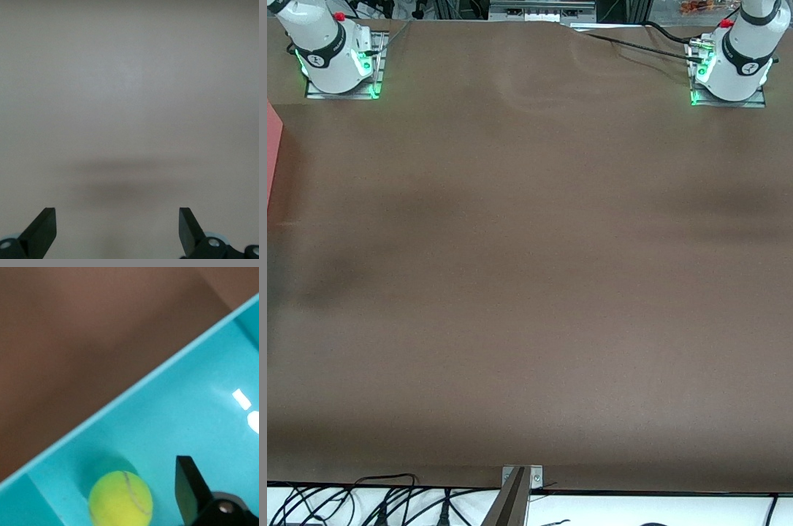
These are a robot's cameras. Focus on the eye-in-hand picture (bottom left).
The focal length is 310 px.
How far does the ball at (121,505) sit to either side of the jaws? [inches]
Around 0.9in to the right.
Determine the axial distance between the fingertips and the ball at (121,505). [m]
About 0.102m, forward only.
